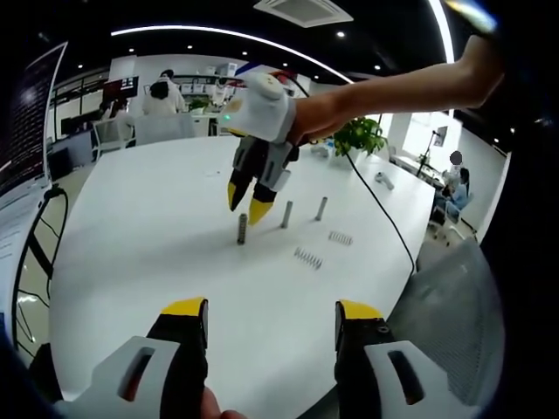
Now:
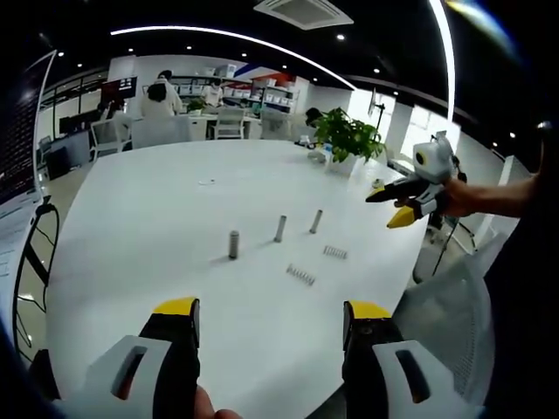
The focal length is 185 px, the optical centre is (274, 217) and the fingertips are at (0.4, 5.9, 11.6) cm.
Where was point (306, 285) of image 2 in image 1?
[313, 268]
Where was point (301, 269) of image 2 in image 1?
[308, 252]
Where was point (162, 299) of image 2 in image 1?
[170, 294]
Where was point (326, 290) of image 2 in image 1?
[332, 274]
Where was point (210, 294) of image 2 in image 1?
[218, 279]
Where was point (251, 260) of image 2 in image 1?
[258, 245]
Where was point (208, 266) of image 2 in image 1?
[215, 252]
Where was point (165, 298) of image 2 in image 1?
[173, 292]
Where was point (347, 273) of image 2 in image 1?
[352, 258]
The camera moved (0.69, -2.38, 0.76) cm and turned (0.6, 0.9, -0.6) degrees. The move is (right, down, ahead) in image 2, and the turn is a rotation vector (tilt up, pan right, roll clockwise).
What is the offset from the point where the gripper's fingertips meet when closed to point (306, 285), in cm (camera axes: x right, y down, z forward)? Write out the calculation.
In image 1: (313, 268)
Lens distortion: too large to triangulate
Depth by eye ≈ 29.5 cm
Right of the camera ≈ 5.4 cm
Down from the camera ≈ 11.5 cm
Offset = (right, down, depth) - fingertips = (5.4, 11.5, 29.5) - (0.4, 5.9, 11.6) = (5.0, 5.6, 17.9) cm
Between the fingers? no
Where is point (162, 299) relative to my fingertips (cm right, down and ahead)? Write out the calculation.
In image 1: (170, 294)
Lens distortion: too large to triangulate
Depth by eye ≈ 21.4 cm
Right of the camera ≈ -16.5 cm
Down from the camera ≈ 12.1 cm
Offset = (right, down, depth) - fingertips = (-16.5, 12.1, 21.4) - (0.4, 5.9, 11.6) = (-16.9, 6.2, 9.8) cm
Between the fingers? no
